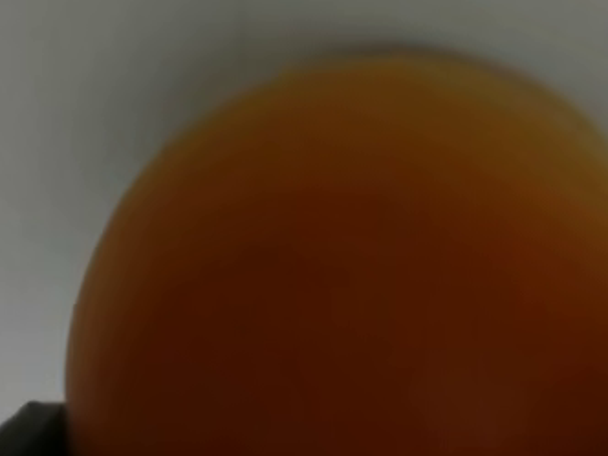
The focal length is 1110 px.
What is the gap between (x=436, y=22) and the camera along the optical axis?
0.111m

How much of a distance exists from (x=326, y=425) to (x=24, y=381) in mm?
54

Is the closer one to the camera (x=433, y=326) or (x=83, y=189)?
(x=433, y=326)

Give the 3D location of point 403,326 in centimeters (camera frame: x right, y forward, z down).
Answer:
(0.9, 9.6, 0.9)

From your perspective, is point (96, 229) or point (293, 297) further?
point (96, 229)

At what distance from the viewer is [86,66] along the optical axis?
0.388ft

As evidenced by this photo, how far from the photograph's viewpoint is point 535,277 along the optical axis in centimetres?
9.6

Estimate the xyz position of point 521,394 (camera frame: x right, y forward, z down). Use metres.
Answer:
(0.019, 0.095, 0.014)

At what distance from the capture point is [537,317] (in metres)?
0.096

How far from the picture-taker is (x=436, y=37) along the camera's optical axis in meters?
0.112

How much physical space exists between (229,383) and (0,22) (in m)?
0.047

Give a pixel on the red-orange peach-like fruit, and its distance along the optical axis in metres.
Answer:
(392, 332), 0.096 metres

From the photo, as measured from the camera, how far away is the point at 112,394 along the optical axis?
0.104m

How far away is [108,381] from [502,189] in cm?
4.0

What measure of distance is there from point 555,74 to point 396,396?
38 millimetres

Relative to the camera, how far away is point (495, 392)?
0.313 ft

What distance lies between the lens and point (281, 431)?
0.319ft
